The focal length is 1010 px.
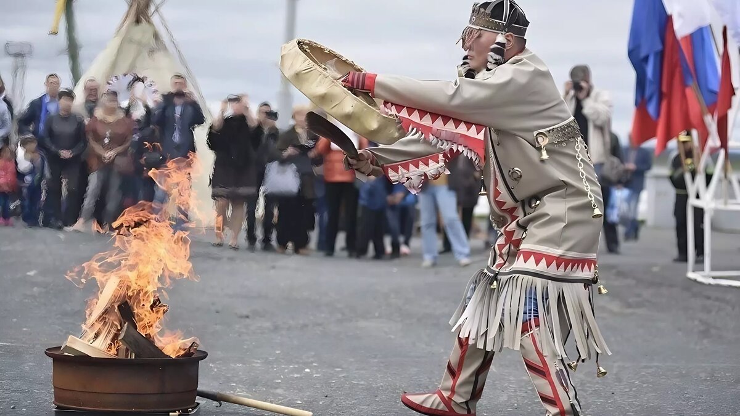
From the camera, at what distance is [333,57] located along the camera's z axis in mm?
4453

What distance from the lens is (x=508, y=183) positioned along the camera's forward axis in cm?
432

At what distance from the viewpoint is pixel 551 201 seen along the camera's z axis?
4293 mm

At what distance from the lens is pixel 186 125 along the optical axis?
6.50m

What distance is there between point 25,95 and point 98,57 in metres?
1.00

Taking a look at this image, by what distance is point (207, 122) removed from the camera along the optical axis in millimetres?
7246

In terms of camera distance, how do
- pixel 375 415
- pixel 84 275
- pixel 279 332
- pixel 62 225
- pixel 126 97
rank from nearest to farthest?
pixel 375 415 < pixel 126 97 < pixel 279 332 < pixel 84 275 < pixel 62 225

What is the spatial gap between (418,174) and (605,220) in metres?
9.43

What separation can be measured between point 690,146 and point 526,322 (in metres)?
7.56

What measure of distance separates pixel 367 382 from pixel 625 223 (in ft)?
40.8

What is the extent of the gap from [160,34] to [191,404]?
1.99m

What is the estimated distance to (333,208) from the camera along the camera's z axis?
513 inches

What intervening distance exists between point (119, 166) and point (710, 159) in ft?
22.5

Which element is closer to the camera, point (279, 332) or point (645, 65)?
point (279, 332)

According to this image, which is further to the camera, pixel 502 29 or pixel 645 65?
pixel 645 65

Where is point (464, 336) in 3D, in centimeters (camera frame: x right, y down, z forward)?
(41, 56, 443)

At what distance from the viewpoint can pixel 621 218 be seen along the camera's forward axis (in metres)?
18.2

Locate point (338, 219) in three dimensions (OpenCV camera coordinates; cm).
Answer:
(-40, 15, 1297)

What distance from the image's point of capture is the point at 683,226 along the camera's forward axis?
41.5 feet

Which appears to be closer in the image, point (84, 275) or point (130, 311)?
point (130, 311)

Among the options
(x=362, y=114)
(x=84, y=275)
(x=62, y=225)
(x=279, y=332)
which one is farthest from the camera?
(x=62, y=225)

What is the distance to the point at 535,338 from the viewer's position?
425 centimetres

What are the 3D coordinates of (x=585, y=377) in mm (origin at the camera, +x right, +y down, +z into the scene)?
(1362, 1071, 6387)
